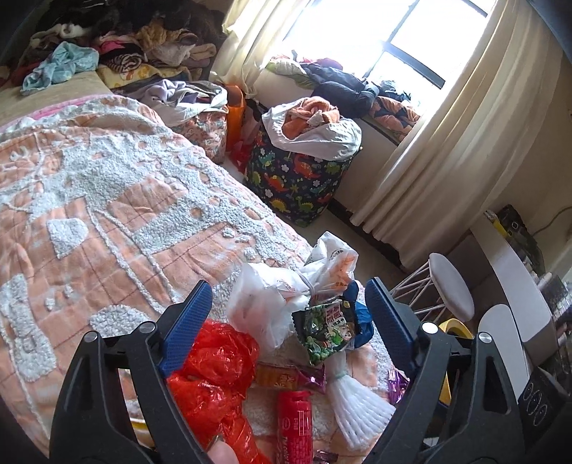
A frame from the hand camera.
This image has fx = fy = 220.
### How far is the point at (312, 44) from where the picture was taken? In millimetres, please.
1480 millimeters

### Check whether the distance from the camera to the point at (379, 200) is below 2000 millimeters. Yes or no?
yes

### how far away is the point at (457, 281) from the point at (207, 341)
In millimetres, please.
1018 millimeters

